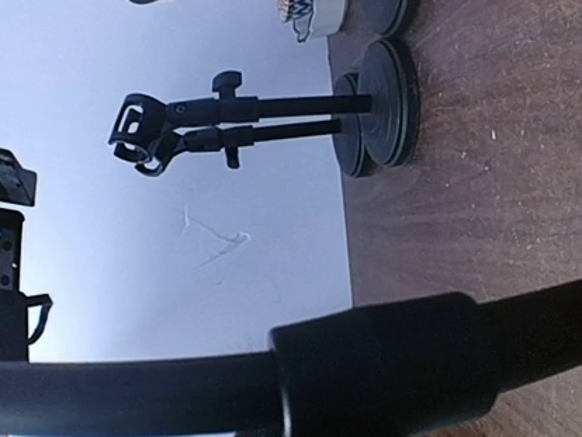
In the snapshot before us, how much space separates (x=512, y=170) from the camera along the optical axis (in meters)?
0.239

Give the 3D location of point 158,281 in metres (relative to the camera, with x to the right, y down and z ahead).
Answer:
(-0.183, 0.089, 0.643)

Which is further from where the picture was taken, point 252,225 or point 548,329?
point 252,225

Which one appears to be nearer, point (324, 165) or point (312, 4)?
point (312, 4)

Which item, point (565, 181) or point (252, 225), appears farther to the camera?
point (252, 225)

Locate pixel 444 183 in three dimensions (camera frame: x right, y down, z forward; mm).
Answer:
(109, -24, 325)

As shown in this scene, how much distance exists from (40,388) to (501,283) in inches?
10.02

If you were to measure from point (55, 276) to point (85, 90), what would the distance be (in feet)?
0.876

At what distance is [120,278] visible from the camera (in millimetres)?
636

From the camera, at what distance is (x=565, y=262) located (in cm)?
20.0

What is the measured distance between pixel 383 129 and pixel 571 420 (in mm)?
266

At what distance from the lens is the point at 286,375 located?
6.7 cm

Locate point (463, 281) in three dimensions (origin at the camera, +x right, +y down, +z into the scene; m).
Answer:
(0.117, 0.045, 0.310)

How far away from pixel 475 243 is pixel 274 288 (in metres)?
0.410

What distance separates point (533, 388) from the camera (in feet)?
0.761

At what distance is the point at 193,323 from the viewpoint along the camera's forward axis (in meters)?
0.650

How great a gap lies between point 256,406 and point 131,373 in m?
0.020

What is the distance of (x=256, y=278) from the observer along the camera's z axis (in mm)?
661

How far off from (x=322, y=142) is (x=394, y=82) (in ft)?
1.043

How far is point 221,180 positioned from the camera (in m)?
0.652

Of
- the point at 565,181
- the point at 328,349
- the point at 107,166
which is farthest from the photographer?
the point at 107,166

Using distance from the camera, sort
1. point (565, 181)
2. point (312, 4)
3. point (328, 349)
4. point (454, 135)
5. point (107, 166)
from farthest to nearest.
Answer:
point (107, 166)
point (312, 4)
point (454, 135)
point (565, 181)
point (328, 349)

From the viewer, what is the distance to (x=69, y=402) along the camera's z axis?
66mm
